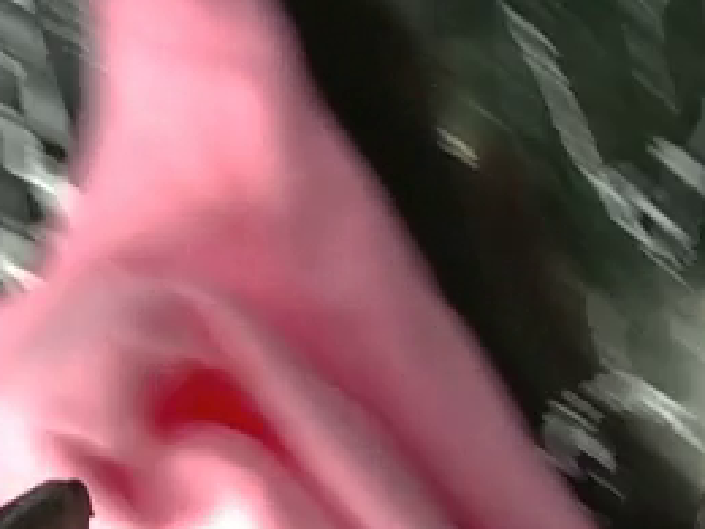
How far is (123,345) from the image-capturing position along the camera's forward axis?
0.177 metres

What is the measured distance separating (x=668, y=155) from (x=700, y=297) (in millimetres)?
21

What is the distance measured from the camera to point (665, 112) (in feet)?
0.477

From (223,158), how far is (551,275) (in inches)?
2.26

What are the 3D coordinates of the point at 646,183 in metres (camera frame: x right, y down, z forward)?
(0.042, -0.011, 0.151)

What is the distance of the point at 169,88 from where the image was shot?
18.3 cm

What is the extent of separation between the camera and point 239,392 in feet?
0.565

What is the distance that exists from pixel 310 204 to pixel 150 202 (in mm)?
34

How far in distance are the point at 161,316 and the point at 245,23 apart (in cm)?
4.9

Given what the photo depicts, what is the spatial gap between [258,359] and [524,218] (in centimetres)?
4.8

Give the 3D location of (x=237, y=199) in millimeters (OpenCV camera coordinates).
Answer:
(-19, -11, 180)

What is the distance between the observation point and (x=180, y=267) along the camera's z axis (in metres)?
0.184

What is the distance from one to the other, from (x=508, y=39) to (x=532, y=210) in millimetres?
26

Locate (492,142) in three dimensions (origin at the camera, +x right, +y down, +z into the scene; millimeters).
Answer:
(22, -19, 166)

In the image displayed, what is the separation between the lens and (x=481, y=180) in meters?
0.169

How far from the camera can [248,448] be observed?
168mm

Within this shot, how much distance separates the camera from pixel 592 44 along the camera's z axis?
14.9cm

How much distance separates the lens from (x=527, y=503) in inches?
6.76
